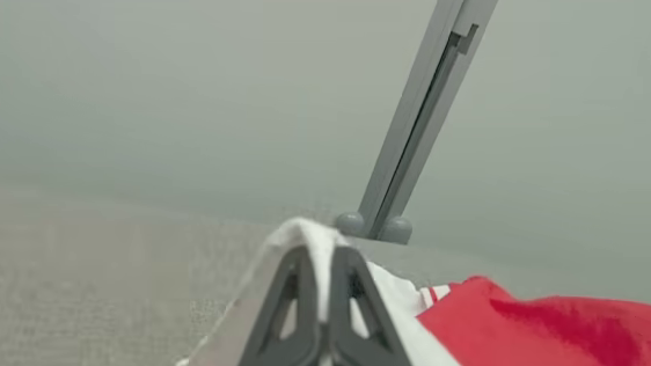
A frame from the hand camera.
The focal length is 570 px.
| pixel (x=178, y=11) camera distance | 23.4 inches |
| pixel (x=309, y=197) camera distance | 28.5 inches |
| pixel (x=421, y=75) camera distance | 26.6 inches |
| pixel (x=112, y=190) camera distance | 26.4 inches |
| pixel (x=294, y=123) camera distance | 26.5 inches |
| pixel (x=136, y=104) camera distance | 24.9 inches |
